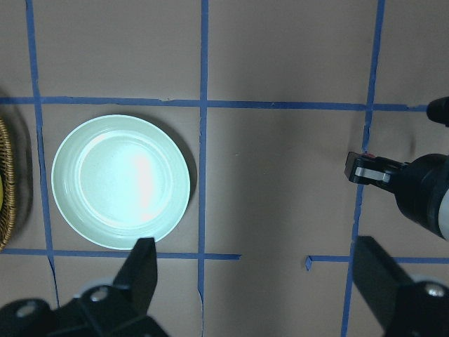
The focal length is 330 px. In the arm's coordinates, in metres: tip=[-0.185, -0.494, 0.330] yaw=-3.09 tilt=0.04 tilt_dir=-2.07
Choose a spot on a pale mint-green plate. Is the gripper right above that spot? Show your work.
Pale mint-green plate: at (121, 182)
Going straight down, the gripper lands at: (238, 155)
Error right in the image ≈ -0.175 m
Error up in the image ≈ -0.038 m
Image right, in the arm's axes = (cos(yaw), sin(yaw)) = (cos(-3.09), sin(-3.09)) = (-0.999, -0.052)
Image up, in the arm's axes = (-sin(yaw), cos(yaw)) = (0.052, -0.999)
Move = error right · image right + error up · image up = -0.175 · (-0.999, -0.052) + (-0.038) · (0.052, -0.999) = (0.173, 0.047) m
New position = tip + move = (-0.185, -0.494) + (0.173, 0.047) = (-0.012, -0.447) m
Length of the move = √(0.173² + 0.047²) = 0.179 m
Lined up (within 0.02 m)? 0.179 ≥ 0.02, so no
